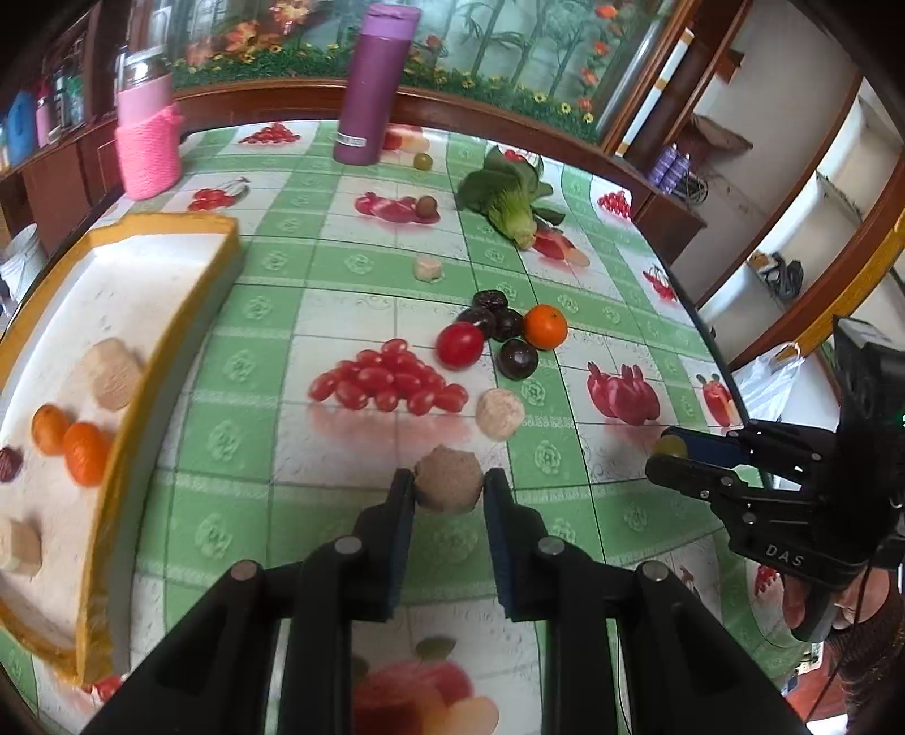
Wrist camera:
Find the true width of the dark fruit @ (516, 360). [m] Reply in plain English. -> A gripper closing on the dark fruit @ (516, 360) needs an opening of about 0.027 meters.
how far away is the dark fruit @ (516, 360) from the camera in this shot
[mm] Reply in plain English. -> The depth of the dark fruit @ (516, 360) is 223 millimeters.
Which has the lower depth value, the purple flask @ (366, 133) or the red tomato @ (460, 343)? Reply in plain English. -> Comparing how far the purple flask @ (366, 133) and the red tomato @ (460, 343) are from the camera, the nearer is the red tomato.
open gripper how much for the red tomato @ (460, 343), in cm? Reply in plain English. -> The width of the red tomato @ (460, 343) is 2.9 centimeters.
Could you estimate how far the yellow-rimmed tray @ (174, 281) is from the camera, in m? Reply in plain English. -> The camera sees the yellow-rimmed tray @ (174, 281) at a depth of 0.192 meters.
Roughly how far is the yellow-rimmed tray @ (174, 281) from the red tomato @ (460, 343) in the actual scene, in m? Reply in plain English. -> The actual distance between the yellow-rimmed tray @ (174, 281) and the red tomato @ (460, 343) is close to 0.220 meters.
